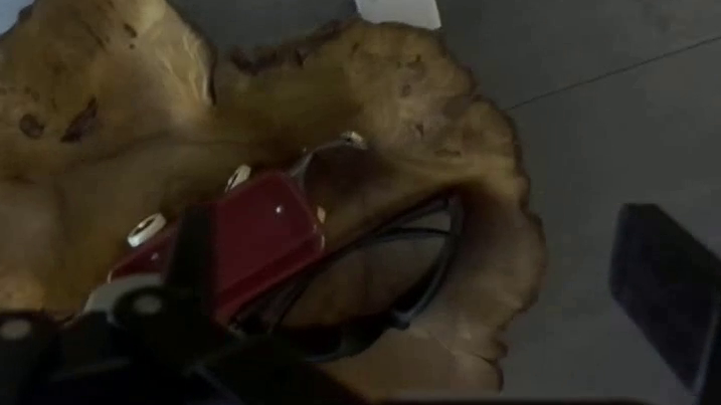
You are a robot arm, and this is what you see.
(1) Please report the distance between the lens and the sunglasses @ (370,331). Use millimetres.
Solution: about 399 mm
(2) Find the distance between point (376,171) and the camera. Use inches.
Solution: about 15.0 in
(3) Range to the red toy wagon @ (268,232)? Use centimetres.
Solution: about 36.6 cm
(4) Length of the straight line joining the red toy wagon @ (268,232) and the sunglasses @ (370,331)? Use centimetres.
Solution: about 8.0 cm
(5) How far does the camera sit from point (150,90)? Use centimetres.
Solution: about 34.9 cm
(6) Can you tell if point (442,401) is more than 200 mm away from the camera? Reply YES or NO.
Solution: NO
